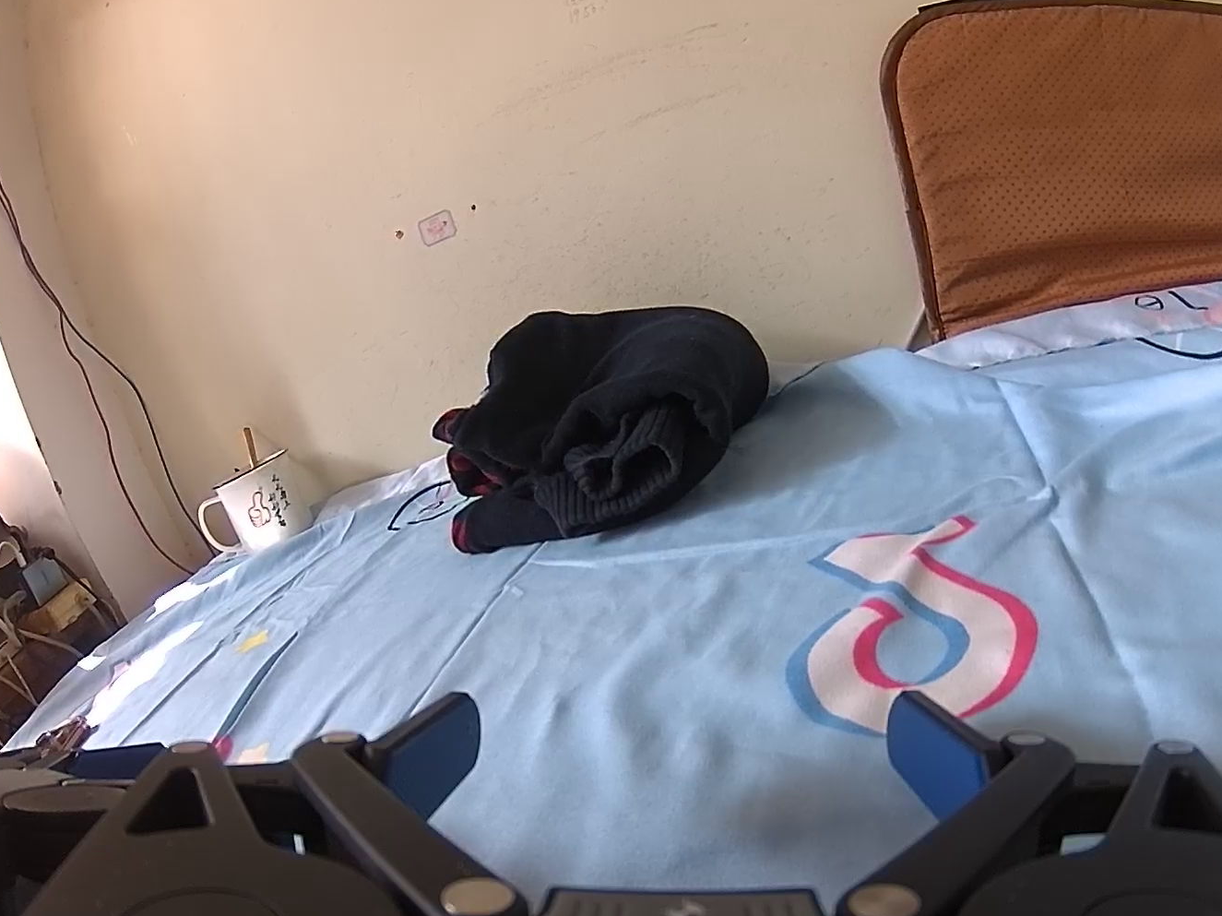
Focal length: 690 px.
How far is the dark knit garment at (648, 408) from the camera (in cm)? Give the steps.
Physical span ≈ 17.3 cm
Edges: (447, 443), (766, 388)
Span in pixels = √((766 − 447)² + (443 − 388)²) = 324 px
Depth = focal length × physical span ÷ span in pixels = 690 × 17.3 ÷ 324 = 36.8 cm
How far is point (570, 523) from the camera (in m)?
0.328
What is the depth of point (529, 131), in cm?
44.6
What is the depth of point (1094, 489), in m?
0.215
